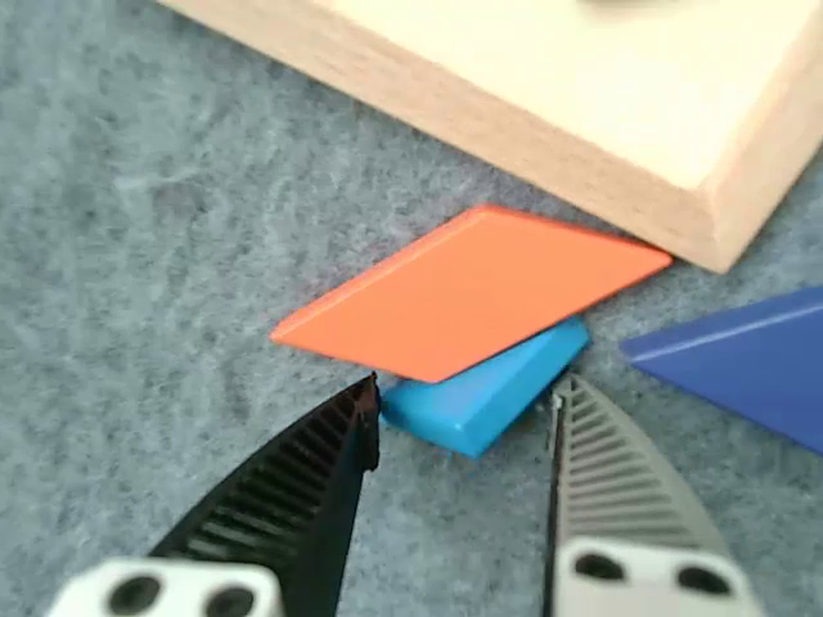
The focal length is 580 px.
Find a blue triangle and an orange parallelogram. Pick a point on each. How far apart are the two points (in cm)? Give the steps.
Blue triangle: at (750, 359), depth ≈ 10.3 cm
Orange parallelogram: at (498, 273), depth ≈ 10.4 cm
Offset in the image plane ≈ 4.7 cm
Depth offset = 10.4 − 10.3 = 0.1 cm
Straight-line distance = √(offset in the image plane² + depth offset²) = √(4.7² + 0.1²) = 4.7 cm
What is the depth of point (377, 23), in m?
0.099
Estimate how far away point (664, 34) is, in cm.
9.3
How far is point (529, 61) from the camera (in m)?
0.097
